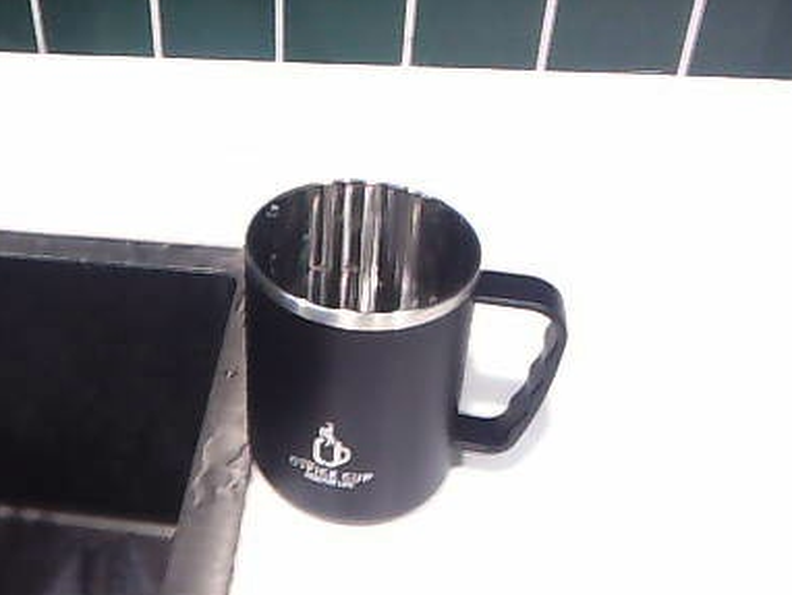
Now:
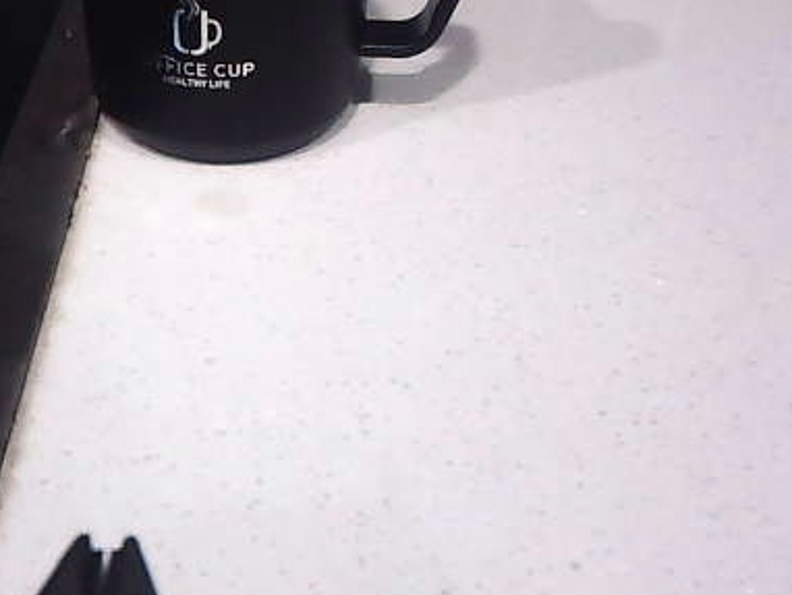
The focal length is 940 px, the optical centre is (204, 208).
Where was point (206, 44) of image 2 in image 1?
[338, 461]
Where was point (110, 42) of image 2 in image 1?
[267, 435]
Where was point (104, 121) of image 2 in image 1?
[256, 473]
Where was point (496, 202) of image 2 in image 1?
[554, 589]
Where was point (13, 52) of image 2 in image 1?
[177, 342]
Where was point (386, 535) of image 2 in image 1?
out of view
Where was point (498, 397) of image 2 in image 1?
out of view
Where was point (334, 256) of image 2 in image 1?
out of view
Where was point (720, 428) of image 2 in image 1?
out of view
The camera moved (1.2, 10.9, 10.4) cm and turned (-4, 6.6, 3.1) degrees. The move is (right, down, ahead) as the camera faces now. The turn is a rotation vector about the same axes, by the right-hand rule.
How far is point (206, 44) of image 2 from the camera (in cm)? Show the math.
In image 1: (338, 461)
Lens distortion: small
Corrected for the turn = (338, 461) rotated by (4, -6.6, -3.1) degrees = (239, 385)
Disparity in y = 385 - 44 = 341 px
Pixels from centre = 385 - 208 = 177 px
Depth = (focal length * move down - pixels from centre * move ahead) / disparity = (940 * 10.9 - 177 * 10.4) / 341 = (10246 - 1840.8) / 341 = 8405.2 / 341 = 24.6 cm
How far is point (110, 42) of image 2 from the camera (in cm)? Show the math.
In image 1: (267, 435)
Lens distortion: small
Corrected for the turn = (267, 435) rotated by (4, -6.6, -3.1) degrees = (169, 365)
Disparity in y = 365 - 42 = 323 px
Pixels from centre = 365 - 208 = 157 px
Depth = (focal length * move down - pixels from centre * move ahead) / disparity = (940 * 10.9 - 157 * 10.4) / 323 = (10246 - 1632.8) / 323 = 8613.2 / 323 = 26.7 cm
